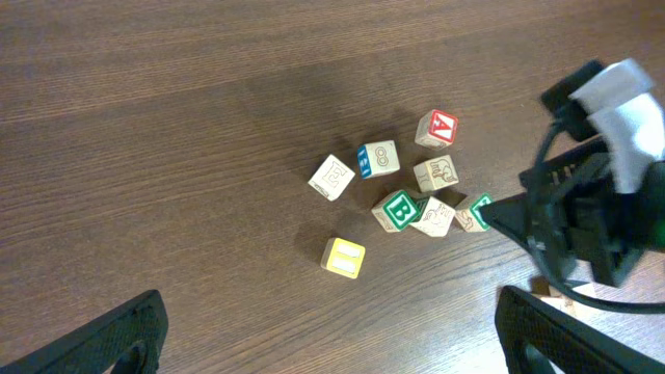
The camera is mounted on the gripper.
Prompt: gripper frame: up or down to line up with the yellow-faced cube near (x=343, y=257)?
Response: Down.

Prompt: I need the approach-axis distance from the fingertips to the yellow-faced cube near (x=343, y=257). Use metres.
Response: 0.177 metres.

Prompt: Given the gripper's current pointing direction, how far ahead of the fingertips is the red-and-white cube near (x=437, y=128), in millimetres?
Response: 271 millimetres.

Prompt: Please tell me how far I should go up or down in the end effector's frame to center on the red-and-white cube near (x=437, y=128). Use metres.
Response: 0.026 metres down.

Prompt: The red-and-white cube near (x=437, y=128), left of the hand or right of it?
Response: Right.

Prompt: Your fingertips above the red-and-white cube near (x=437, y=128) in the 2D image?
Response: No.

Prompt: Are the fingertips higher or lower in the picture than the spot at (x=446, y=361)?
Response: Higher.

